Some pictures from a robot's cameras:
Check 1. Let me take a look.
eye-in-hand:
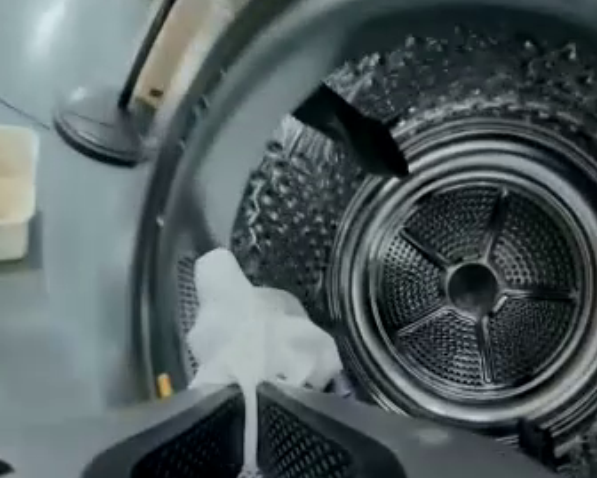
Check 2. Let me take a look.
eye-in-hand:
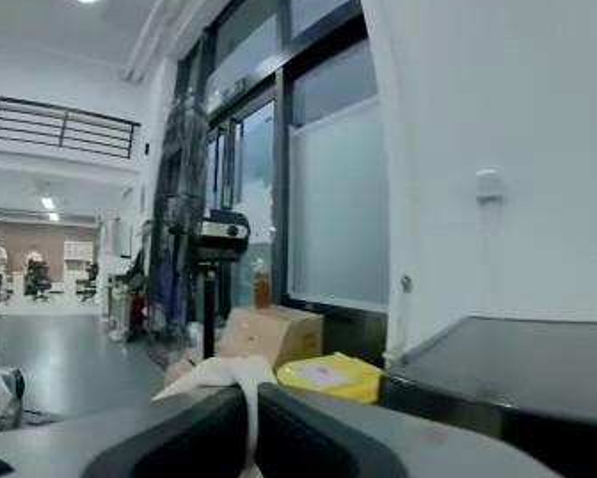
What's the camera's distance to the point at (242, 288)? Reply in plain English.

2.339 m from the camera.

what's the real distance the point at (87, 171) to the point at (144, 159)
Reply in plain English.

Somewhere around 1.111 m.

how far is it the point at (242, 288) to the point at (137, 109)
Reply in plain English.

Around 4.473 m, point to point.

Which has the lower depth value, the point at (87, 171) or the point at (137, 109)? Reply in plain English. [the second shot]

The point at (87, 171) sits closer.

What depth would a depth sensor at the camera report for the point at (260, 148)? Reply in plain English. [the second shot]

Looks like 2.290 m.

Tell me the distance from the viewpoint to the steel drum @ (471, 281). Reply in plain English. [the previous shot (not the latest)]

Maybe 0.483 m.

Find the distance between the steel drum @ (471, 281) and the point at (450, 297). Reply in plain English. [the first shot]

About 0.051 m apart.

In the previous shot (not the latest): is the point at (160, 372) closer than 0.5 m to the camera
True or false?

True.

